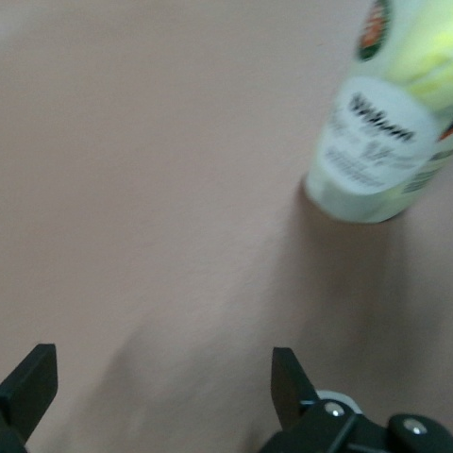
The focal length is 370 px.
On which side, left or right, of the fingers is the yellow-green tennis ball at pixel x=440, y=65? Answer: right
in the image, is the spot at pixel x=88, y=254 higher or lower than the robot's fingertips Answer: higher
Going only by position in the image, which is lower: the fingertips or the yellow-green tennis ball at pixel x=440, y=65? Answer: the fingertips
